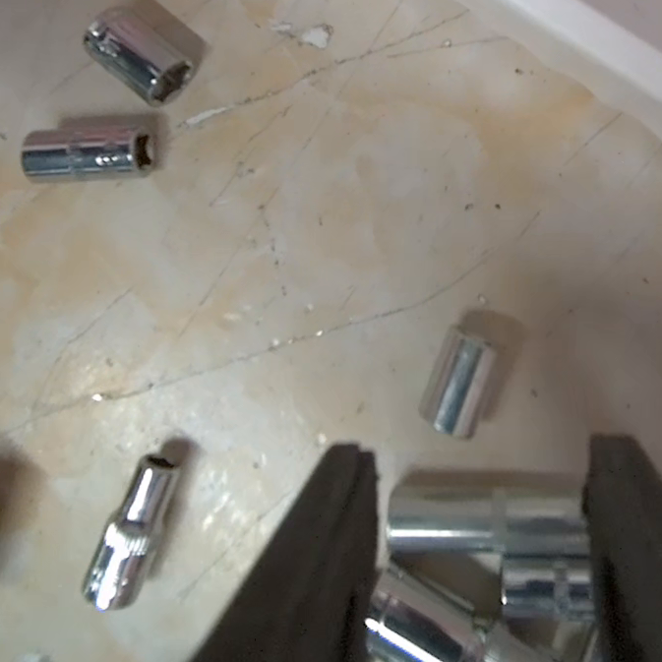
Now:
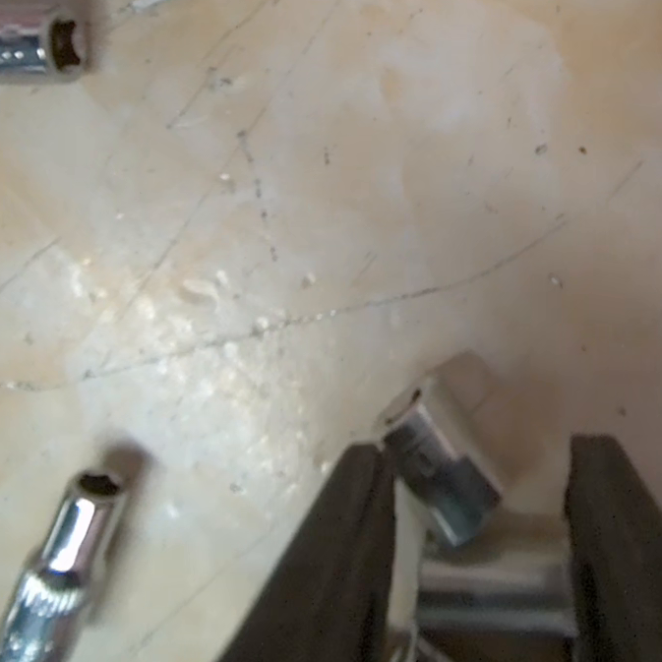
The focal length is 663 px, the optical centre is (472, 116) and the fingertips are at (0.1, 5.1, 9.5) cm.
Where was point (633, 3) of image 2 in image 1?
[528, 104]
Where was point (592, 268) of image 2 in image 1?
[508, 288]
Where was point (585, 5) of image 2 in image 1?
[495, 107]
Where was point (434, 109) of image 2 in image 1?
[394, 183]
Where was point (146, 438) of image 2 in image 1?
[192, 430]
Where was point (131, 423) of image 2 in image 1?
[182, 419]
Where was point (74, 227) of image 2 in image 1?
[143, 279]
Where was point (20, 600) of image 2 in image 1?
[105, 545]
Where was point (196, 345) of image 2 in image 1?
[229, 360]
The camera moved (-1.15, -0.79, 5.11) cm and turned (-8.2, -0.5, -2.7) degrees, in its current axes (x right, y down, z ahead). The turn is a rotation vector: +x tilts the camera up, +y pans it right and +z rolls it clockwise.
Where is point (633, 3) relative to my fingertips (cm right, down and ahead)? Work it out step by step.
In image 1: (528, 104)
Lens distortion: small
With the camera's turn undone = (528, 104) rotated by (8.2, 0.5, 2.7) degrees = (537, 11)
Disparity in x = 537 - 633 = -96 px
Pixels from centre = 537 - 472 = 65 px
Depth = (focal length * move right - pixels from centre * move ahead) / disparity = (663 * (-1.15) - 65 * 5.11) / (-96) = (-762.45 - 332.15) / (-96) = -1094.6 / (-96) = 11.4 cm
Right of the camera = (x - centre x) * depth / focal length = (633 - 472) * 11.4 / 663 = 2.8 cm
Down from the camera = (y - centre y) * depth / focal length = (3 - 116) * 11.4 / 663 = -1.9 cm
Offset = (right, down, depth) - fingertips = (2.8, -1.9, 11.4) - (0.1, 5.1, 9.5) = (2.7, -7.0, 1.9) cm
Between the fingers? no
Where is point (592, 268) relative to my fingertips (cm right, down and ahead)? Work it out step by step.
In image 1: (508, 288)
Lens distortion: small
With the camera's turn undone = (508, 288) rotated by (8.2, 0.5, 2.7) degrees = (507, 191)
Disparity in x = 507 - 592 = -85 px
Pixels from centre = 507 - 472 = 35 px
Depth = (focal length * move right - pixels from centre * move ahead) / disparity = (663 * (-1.15) - 35 * 5.11) / (-85) = (-762.45 - 178.85) / (-85) = -941.3 / (-85) = 11.1 cm
Right of the camera = (x - centre x) * depth / focal length = (592 - 472) * 11.1 / 663 = 2.0 cm
Down from the camera = (y - centre y) * depth / focal length = (268 - 116) * 11.1 / 663 = 2.5 cm
Offset = (right, down, depth) - fingertips = (2.0, 2.5, 11.1) - (0.1, 5.1, 9.5) = (1.9, -2.6, 1.6) cm
Between the fingers? no
